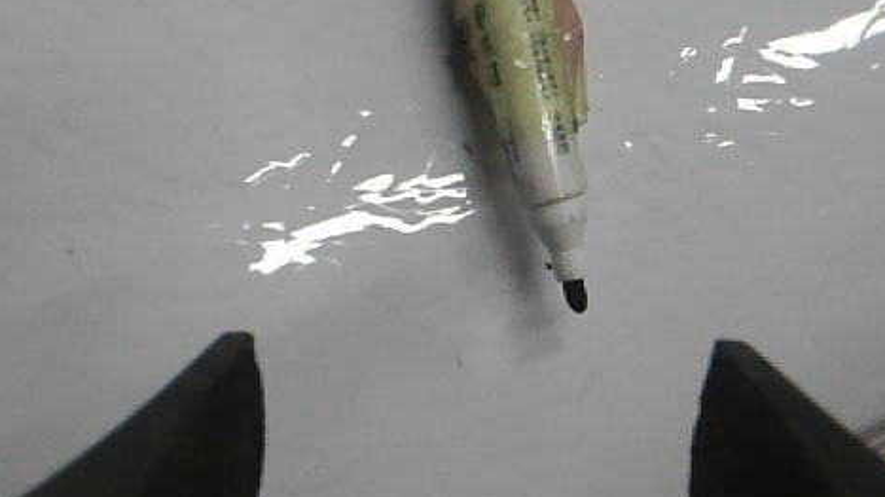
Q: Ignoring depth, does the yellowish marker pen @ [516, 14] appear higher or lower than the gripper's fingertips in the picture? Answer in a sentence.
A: In the picture, the yellowish marker pen @ [516, 14] appears higher than the gripper's fingertips.
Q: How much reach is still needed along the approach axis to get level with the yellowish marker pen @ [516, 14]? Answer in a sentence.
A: Along the tool axis, the yellowish marker pen @ [516, 14] sits beyond the tool tip by 95 millimetres.
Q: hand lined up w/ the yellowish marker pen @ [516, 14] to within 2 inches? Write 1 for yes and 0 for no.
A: 1
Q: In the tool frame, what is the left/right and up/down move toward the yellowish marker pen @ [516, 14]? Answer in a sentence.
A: The alignment correction needed for the yellowish marker pen @ [516, 14] in gripper coordinates is 9 millimetres right and 27 millimetres up.
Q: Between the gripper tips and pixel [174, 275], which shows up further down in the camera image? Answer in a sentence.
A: The gripper tips are further down in the camera image.
